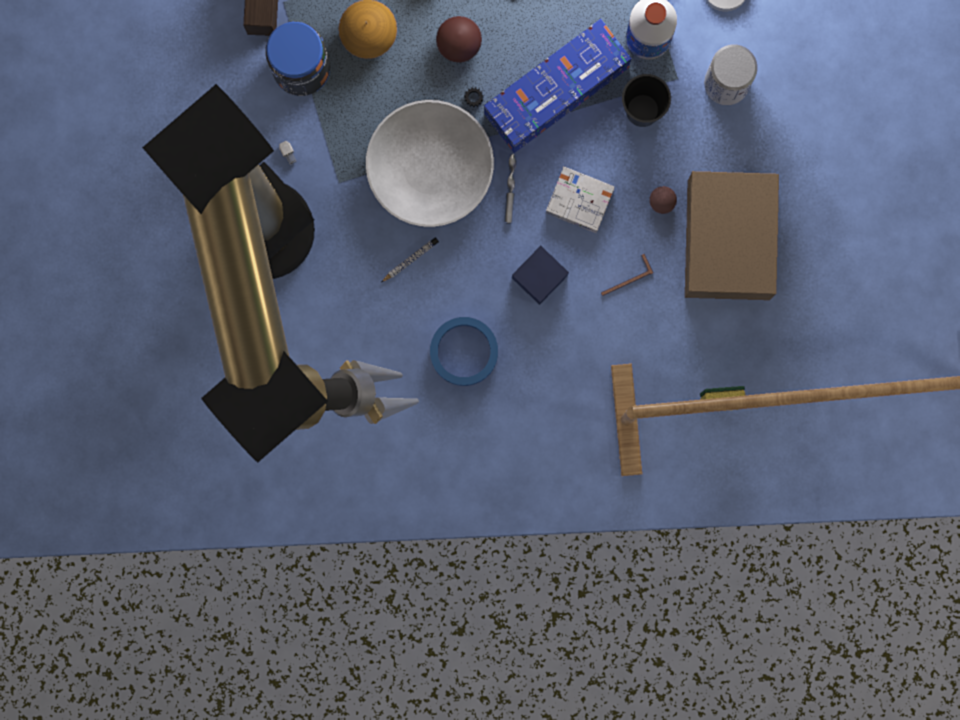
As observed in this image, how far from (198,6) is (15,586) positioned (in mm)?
1288

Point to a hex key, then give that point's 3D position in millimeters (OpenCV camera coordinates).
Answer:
(632,279), at (220, -116, 3713)

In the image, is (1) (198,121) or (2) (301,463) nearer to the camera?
(1) (198,121)

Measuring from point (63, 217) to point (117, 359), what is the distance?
0.222m

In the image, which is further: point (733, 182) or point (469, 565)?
point (469, 565)

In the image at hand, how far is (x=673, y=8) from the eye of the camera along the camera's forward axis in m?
3.634

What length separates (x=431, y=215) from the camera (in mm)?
3705

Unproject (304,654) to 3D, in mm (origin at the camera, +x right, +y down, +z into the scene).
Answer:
(-310, 521, 4547)

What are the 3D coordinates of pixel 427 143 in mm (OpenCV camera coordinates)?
(-76, -314, 3731)

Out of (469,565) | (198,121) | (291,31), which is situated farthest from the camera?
(469,565)

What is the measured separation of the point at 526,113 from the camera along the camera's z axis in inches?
144.41

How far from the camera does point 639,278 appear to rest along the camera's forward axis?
371.4cm

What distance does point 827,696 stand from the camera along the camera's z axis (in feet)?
14.884

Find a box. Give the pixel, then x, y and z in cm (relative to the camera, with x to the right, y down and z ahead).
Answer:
(557, 86), at (11.1, -39.0, 367.1)

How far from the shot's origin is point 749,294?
3.646m

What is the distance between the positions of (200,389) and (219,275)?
23.35 inches

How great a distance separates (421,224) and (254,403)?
581 millimetres

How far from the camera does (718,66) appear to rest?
3620 millimetres

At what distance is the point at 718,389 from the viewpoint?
3.570 metres
